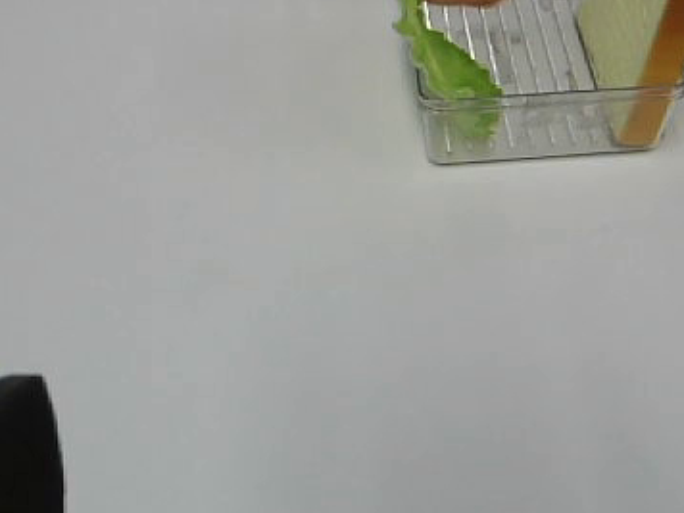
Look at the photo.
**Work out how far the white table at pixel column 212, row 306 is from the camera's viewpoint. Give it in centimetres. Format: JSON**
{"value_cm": 43.6}

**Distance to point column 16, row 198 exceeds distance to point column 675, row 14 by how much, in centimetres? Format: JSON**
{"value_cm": 6.9}

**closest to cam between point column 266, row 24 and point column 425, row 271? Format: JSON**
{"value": "point column 425, row 271"}

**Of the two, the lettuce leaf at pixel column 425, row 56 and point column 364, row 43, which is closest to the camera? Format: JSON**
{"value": "lettuce leaf at pixel column 425, row 56"}

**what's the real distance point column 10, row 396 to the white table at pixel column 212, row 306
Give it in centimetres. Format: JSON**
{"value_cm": 32.2}

